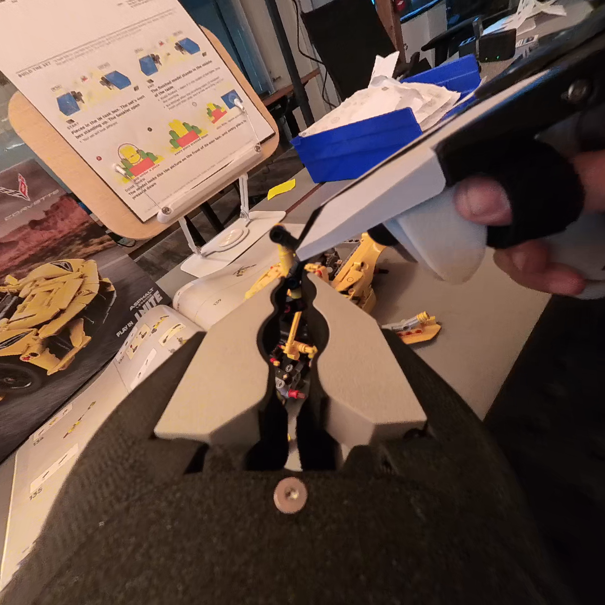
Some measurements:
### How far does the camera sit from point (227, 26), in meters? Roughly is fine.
3.61 m.

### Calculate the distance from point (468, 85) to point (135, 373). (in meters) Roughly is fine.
0.71 m.

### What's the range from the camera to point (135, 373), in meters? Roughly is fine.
0.35 m.

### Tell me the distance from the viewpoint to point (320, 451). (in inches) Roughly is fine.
8 in.

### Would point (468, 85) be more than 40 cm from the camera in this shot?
Yes.

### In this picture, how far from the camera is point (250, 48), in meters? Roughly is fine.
3.75 m.

